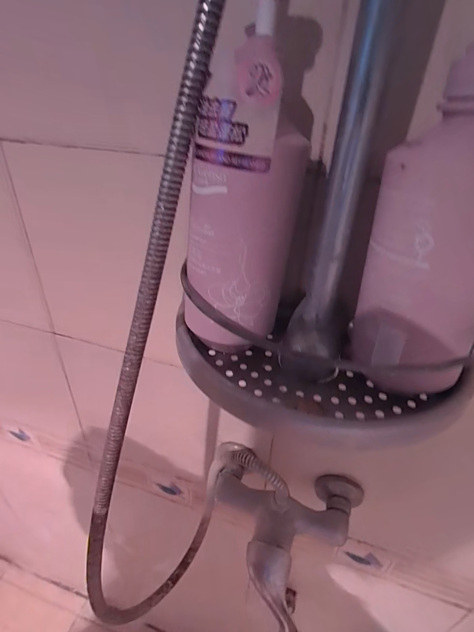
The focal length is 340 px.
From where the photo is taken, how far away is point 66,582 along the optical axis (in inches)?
42.50

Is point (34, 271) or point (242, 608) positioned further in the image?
point (242, 608)

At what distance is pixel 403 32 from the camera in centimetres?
17.7

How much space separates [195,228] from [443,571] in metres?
0.598

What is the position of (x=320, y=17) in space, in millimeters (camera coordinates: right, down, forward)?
(57, -204, 227)

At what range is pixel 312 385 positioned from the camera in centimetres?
26.8

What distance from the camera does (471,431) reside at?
0.345m

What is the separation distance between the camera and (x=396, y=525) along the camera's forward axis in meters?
0.464

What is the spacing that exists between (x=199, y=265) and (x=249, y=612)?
1148 mm

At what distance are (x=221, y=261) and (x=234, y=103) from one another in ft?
0.310

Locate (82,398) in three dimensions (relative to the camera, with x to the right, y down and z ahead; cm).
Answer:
(-24.3, 13.0, 53.7)

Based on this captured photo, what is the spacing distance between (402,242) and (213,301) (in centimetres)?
13.2

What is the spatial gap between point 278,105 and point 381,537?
562mm

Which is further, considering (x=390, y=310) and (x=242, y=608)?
(x=242, y=608)

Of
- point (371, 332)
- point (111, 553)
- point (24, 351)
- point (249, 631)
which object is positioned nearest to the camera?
point (371, 332)

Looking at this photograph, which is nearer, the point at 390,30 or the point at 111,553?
the point at 390,30

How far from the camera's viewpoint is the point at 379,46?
0.179m

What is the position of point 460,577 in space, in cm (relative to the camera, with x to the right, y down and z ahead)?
(32.1, 37.5, 48.7)

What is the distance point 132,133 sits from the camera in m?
0.340

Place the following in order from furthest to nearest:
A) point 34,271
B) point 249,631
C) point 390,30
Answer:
point 249,631
point 34,271
point 390,30

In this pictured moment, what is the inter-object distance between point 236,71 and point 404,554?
2.030 feet

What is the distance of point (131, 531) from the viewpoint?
769 millimetres

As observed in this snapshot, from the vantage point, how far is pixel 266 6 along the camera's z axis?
0.637ft
